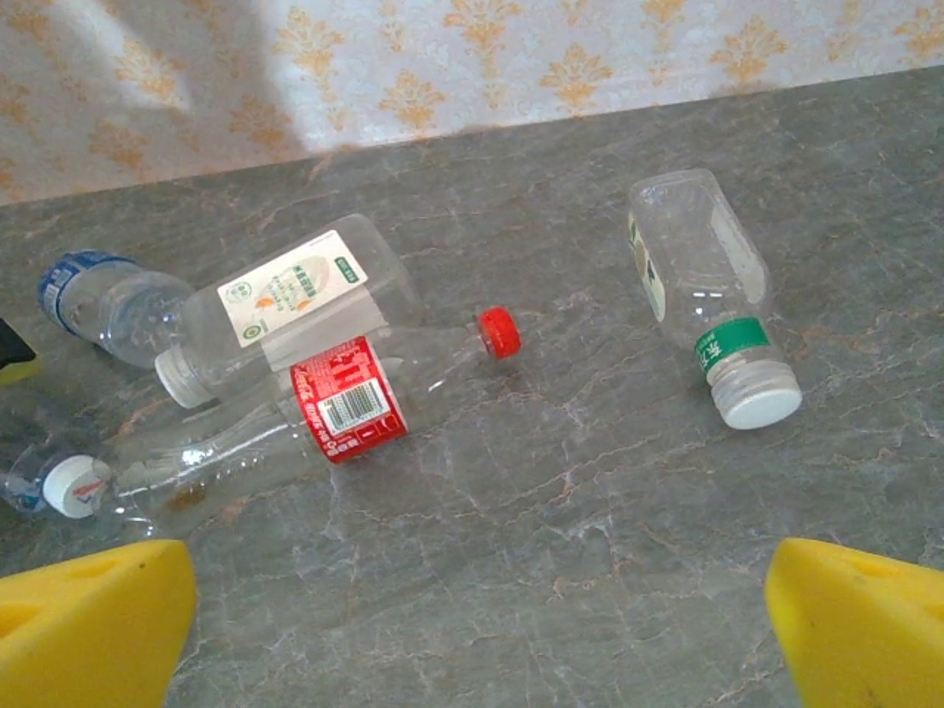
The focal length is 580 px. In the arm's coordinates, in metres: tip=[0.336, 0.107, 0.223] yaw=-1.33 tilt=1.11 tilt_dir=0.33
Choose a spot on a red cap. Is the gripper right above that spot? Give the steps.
Red cap: pixel (499, 331)
Where the gripper would land: (561, 705)
Error right in the image ≈ -0.017 m
Error up in the image ≈ 0.180 m
Image right, in the arm's axes = (cos(yaw), sin(yaw)) = (cos(-1.33), sin(-1.33)) = (0.238, -0.971)
Image up, in the arm's axes = (-sin(yaw), cos(yaw)) = (0.971, 0.238)
Move = error right × image right + error up × image up = -0.017 × (0.238, -0.971) + 0.180 × (0.971, 0.238) = (0.171, 0.059) m
Target = tip + move = (0.336, 0.107) + (0.171, 0.059) = (0.507, 0.166) m
Length of the move = √(0.171² + 0.059²) = 0.181 m
Lined up (within 0.02 m)? 0.181 ≥ 0.02, so no
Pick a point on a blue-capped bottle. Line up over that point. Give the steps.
Blue-capped bottle: pixel (99, 295)
Where the gripper would land: (561, 705)
Error right in the image ≈ -0.269 m
Error up in the image ≈ 0.218 m
Image right, in the arm's axes = (cos(yaw), sin(yaw)) = (cos(-1.33), sin(-1.33)) = (0.238, -0.971)
Image up, in the arm's axes = (-sin(yaw), cos(yaw)) = (0.971, 0.238)
Move = error right × image right + error up × image up = -0.269 × (0.238, -0.971) + 0.218 × (0.971, 0.238) = (0.148, 0.313) m
Target = tip + move = (0.336, 0.107) + (0.148, 0.313) = (0.484, 0.420) m
Length of the move = √(0.148² + 0.313²) = 0.346 m
Lined up before the move (within 0.02 m)? 0.346 ≥ 0.02, so no
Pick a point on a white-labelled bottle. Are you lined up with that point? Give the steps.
White-labelled bottle: pixel (702, 272)
Where the gripper would land: (561, 705)
Error right in the image ≈ 0.100 m
Error up in the image ≈ 0.201 m
Image right, in the arm's axes = (cos(yaw), sin(yaw)) = (cos(-1.33), sin(-1.33)) = (0.238, -0.971)
Image up, in the arm's axes = (-sin(yaw), cos(yaw)) = (0.971, 0.238)
Move = error right × image right + error up × image up = 0.100 × (0.238, -0.971) + 0.201 × (0.971, 0.238) = (0.219, -0.049) m
Target = tip + move = (0.336, 0.107) + (0.219, -0.049) = (0.555, 0.058) m
Length of the move = √(0.219² + (-0.049)²) = 0.224 m
Lined up (within 0.02 m)? 0.224 ≥ 0.02, so no
